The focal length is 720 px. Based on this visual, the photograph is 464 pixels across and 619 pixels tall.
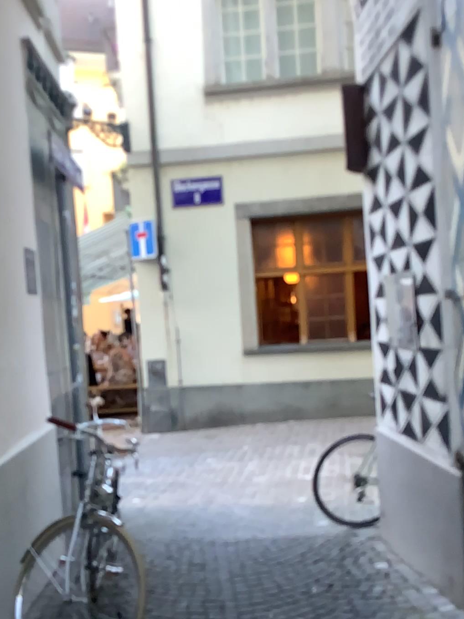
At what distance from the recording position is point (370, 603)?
347 cm

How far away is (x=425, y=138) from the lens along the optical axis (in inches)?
135

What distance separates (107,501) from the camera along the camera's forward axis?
3161mm

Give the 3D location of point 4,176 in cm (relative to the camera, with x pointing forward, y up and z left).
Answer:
(398, 72, 124)

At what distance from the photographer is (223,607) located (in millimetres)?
3583

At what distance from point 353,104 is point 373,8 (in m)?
0.62

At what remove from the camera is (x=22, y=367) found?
13.4 ft

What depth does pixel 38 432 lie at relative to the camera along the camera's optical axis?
4.38 meters

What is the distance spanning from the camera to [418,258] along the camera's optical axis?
3.67 metres

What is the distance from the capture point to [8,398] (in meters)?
3.72

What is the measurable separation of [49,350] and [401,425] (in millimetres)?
2390

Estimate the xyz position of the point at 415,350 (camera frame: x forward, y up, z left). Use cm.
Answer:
(383, -22, -97)

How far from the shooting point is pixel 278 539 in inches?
186

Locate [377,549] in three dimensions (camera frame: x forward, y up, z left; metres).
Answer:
(4.37, -1.47, -0.89)

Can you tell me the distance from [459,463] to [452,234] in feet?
3.37
